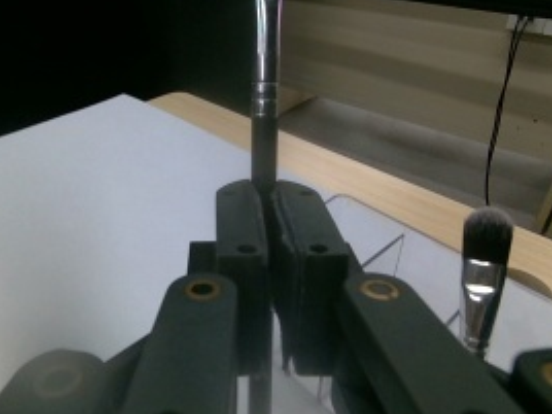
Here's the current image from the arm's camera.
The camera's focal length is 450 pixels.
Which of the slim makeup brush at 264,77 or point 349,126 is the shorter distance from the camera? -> slim makeup brush at 264,77
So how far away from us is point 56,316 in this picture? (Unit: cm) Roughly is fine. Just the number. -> 31
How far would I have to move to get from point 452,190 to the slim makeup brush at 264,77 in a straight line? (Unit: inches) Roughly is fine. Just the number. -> 64
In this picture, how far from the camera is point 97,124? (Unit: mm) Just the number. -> 563
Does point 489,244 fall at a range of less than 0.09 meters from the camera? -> No
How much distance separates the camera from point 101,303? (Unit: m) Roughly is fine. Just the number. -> 0.32
